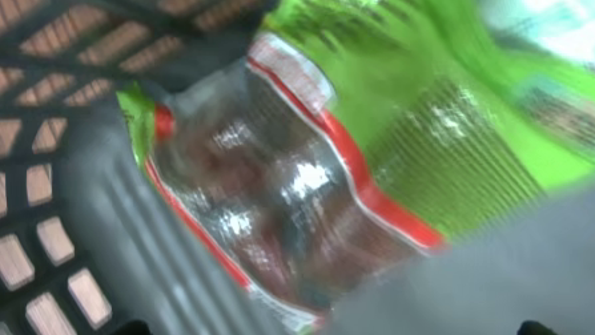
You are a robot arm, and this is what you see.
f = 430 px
Which of the spot at pixel (173, 1) or the spot at pixel (289, 298) is the shorter distance from the camera?
spot at pixel (173, 1)
From where the camera stands, is the spot at pixel (581, 307) or the blurred green packet at (358, 152) closer?
blurred green packet at (358, 152)
Distance of the spot at pixel (289, 298) relative to the blurred green packet at (358, 152)? (in mm) Leave out the unit.
74
Estimate the real-world distance between the spot at pixel (581, 307) and the spot at pixel (538, 303). (in mm) Leave out the unit.
19
Range to the spot at pixel (234, 184)? (in mm) Leave out the unit.
156
Depth of the spot at pixel (538, 303) from the viewer? (in mm) Leave out the unit.
189
Between the spot at pixel (234, 184) and the spot at pixel (173, 1), what's the distance? (in mm) Leave out the unit.
65
